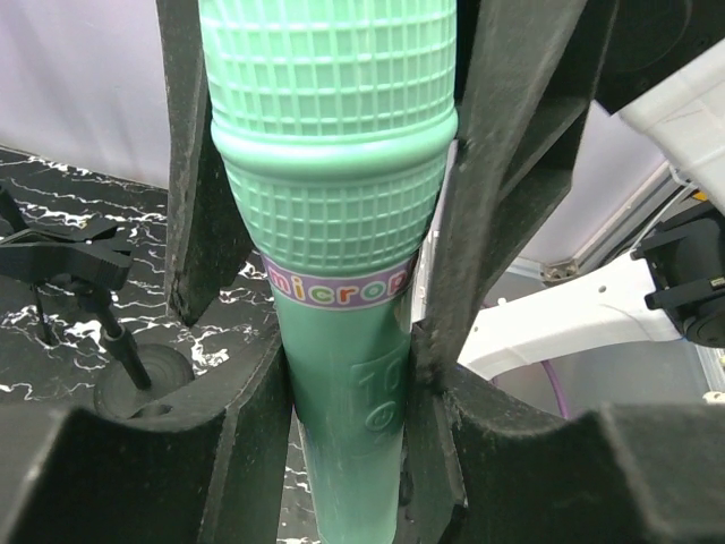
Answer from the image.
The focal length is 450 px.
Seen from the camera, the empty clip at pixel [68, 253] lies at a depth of 11.7in.
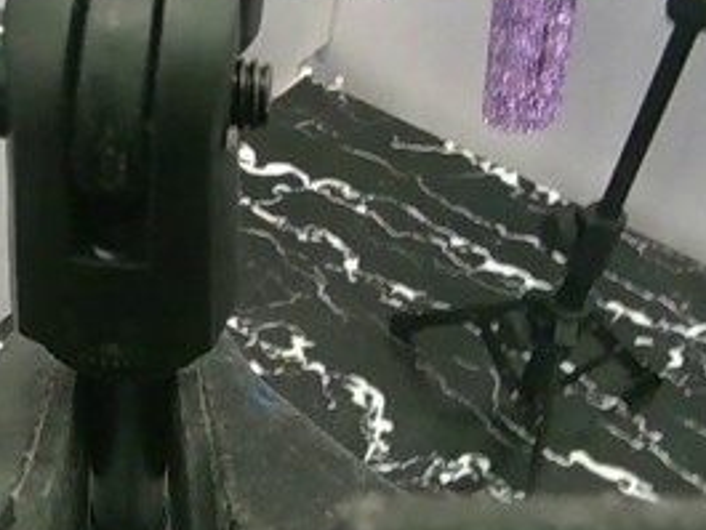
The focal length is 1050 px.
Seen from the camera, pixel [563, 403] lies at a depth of 26.4in.
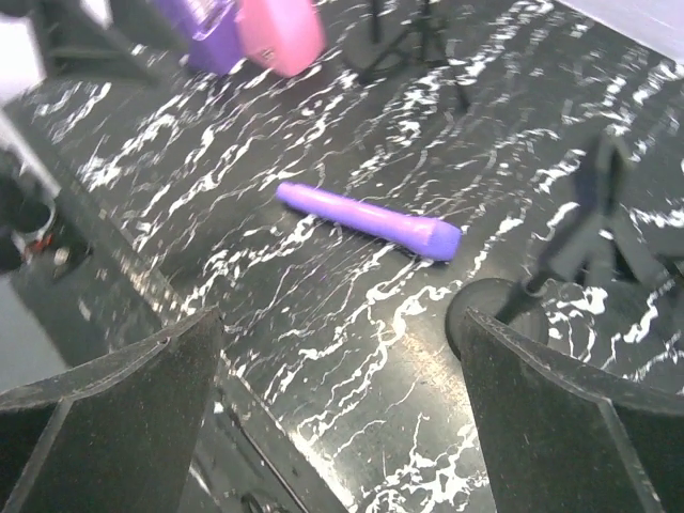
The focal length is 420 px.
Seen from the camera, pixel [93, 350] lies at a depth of 20.4in.
